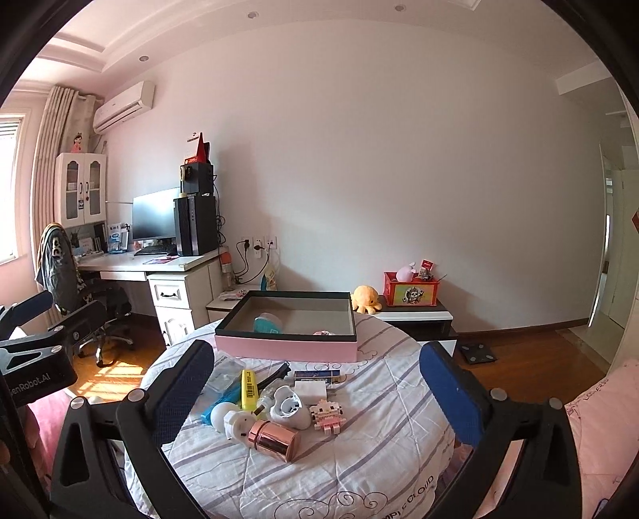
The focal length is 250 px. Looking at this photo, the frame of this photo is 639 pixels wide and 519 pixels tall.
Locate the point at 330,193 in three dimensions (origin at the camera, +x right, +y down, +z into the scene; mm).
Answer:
(105, -520, 1542)

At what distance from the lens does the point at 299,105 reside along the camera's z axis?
1.412 meters

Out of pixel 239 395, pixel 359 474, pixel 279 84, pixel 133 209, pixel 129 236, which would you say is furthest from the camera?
pixel 129 236

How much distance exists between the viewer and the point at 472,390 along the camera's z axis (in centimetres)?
6.7

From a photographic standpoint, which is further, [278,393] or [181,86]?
[181,86]

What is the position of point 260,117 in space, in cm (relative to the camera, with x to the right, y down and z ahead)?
(-38.3, -110.0, 145.2)

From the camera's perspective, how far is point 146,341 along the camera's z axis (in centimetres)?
167.2

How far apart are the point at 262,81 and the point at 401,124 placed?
1.050m

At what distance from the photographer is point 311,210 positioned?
158.3 cm

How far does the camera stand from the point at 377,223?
155.7cm

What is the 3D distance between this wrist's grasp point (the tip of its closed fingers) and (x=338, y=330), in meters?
0.451

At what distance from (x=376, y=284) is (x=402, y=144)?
0.981 meters

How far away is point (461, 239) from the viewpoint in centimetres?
151.1

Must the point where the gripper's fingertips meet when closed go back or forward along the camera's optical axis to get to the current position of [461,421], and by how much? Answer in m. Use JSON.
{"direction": "back", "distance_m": 0.065}

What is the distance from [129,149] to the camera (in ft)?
5.211

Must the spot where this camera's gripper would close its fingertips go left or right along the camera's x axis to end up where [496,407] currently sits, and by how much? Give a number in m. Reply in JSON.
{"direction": "right", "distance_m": 0.059}

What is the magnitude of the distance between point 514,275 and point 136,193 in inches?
129.31

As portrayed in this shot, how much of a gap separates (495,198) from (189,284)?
2125 millimetres

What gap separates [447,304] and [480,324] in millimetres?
399

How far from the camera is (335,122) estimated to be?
1422 mm

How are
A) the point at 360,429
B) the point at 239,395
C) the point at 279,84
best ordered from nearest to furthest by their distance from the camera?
the point at 360,429 → the point at 239,395 → the point at 279,84

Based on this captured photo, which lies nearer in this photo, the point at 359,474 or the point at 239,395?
the point at 359,474

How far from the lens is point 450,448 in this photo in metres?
0.235

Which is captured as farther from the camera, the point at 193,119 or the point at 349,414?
the point at 193,119

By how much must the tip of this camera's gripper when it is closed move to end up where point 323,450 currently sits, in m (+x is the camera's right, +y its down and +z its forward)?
(0.010, 0.187, 0.122)

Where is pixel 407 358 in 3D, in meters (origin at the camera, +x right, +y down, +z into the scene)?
(0.182, 0.167, 0.442)

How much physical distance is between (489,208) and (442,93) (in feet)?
3.045
